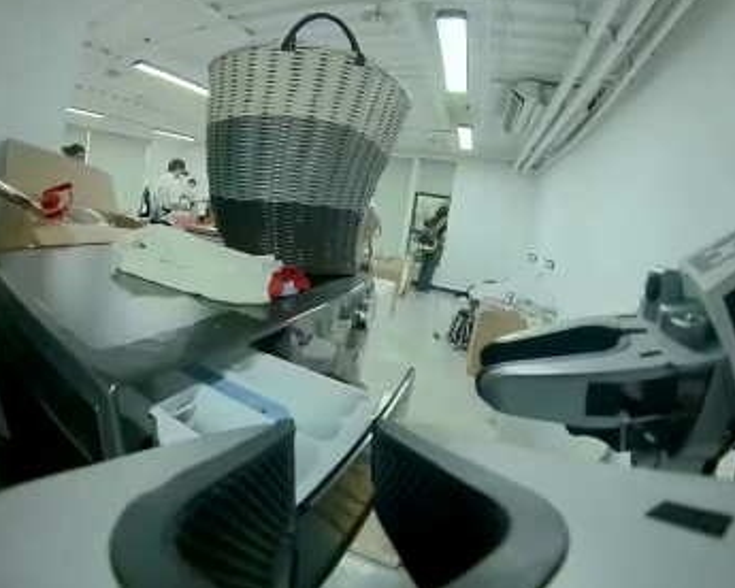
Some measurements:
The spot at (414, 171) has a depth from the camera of 4.12m.
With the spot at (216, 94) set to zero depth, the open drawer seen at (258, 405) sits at -0.22m.
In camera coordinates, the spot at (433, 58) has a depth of 2.29m.
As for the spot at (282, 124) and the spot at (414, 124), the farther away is the spot at (414, 124).
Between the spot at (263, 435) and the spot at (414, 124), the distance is 4.75m.
